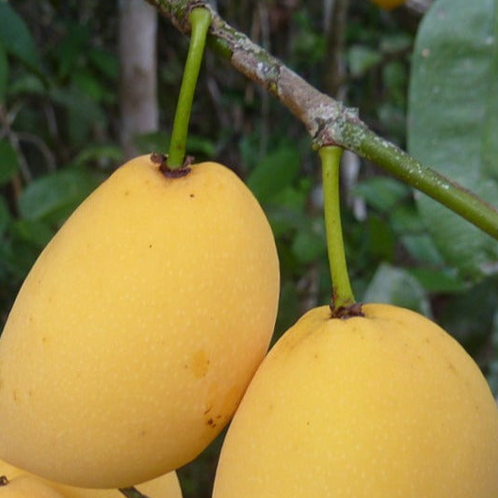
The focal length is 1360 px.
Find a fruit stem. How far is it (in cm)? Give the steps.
Location: (334, 233)
Edge pixels: (329, 147), (342, 314)
Size in pixels = √((342 - 329)² + (314 - 147)²) = 168 px
True size ≈ 3.0 cm
Distance from the camera = focal length · true size / size in pixels = 1360 · 3.0 / 168 = 24.3 cm
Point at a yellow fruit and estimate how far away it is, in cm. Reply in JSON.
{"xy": [358, 493], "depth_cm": 23.8}
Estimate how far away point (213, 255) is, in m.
0.247
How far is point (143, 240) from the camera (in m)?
0.247
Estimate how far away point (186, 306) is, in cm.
24.6
